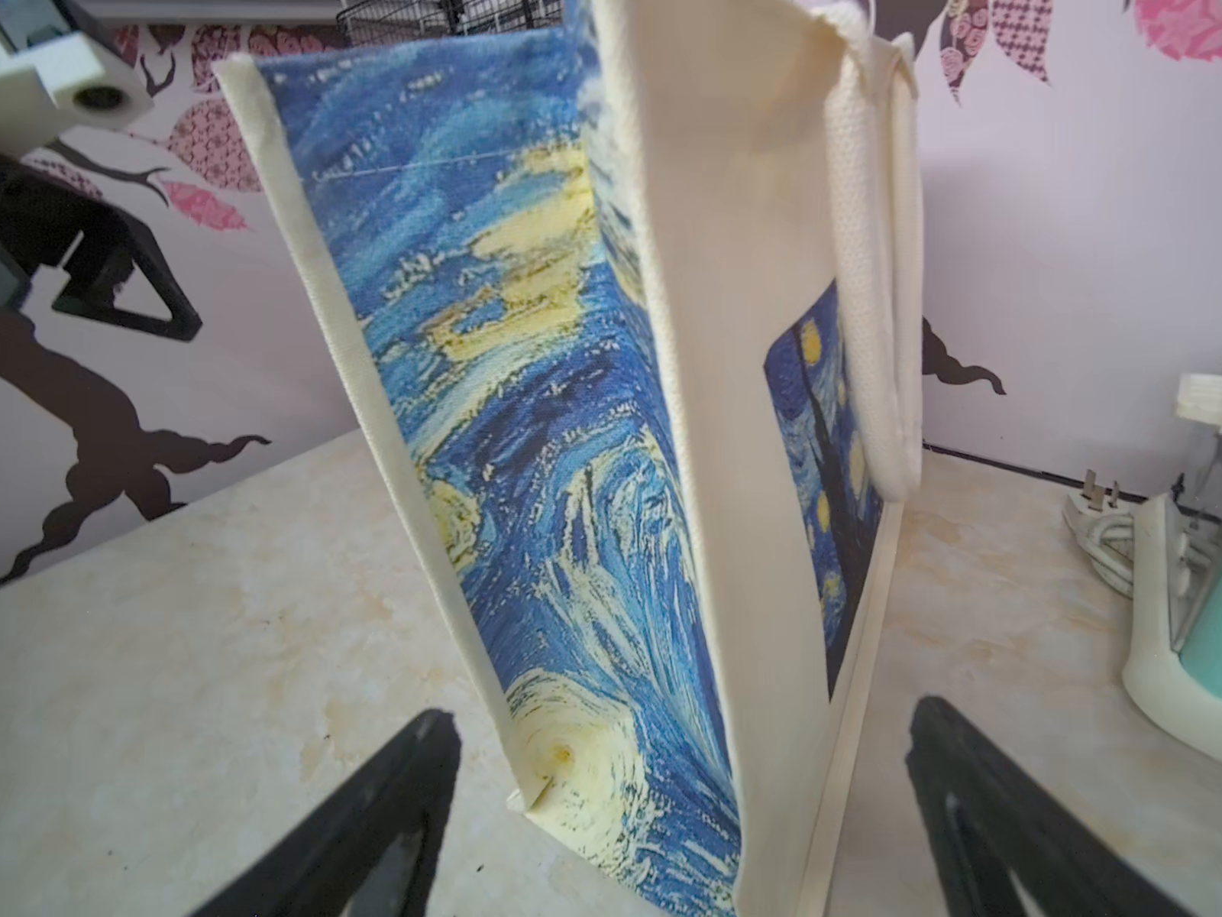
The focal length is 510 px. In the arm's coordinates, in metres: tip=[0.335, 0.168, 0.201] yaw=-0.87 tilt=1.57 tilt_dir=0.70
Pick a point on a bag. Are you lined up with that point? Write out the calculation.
Bag: pixel (525, 397)
Spot straight below the gripper: below the image
Offset right in the image: about -0.052 m
Offset up in the image: about 0.096 m
Image right, in the arm's axes = (cos(yaw), sin(yaw)) = (cos(-0.87), sin(-0.87)) = (0.645, -0.764)
Image up, in the arm's axes = (-sin(yaw), cos(yaw)) = (0.764, 0.645)
Move = offset right * image right + offset up * image up = -0.052 * (0.645, -0.764) + 0.096 * (0.764, 0.645) = (0.040, 0.102) m
New position = tip + move = (0.335, 0.168) + (0.040, 0.102) = (0.375, 0.270) m
Length of the move = sqrt(0.040^2 + 0.102^2) = 0.110 m
Lined up (within 0.02 m)? 0.110 >= 0.02, so no
